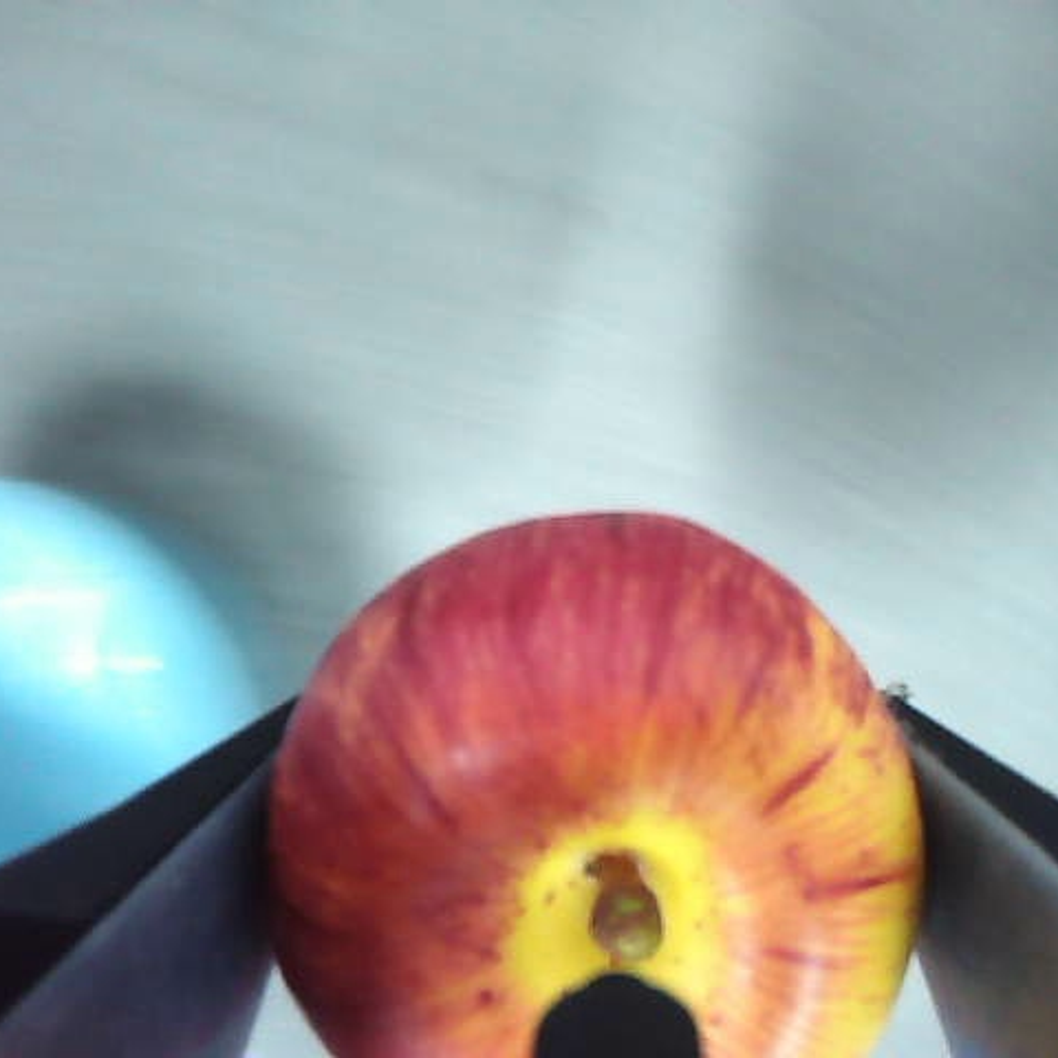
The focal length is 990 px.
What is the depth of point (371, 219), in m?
0.243
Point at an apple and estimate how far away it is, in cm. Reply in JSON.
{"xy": [589, 750], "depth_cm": 8.8}
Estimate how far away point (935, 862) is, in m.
0.108
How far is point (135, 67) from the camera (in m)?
0.245
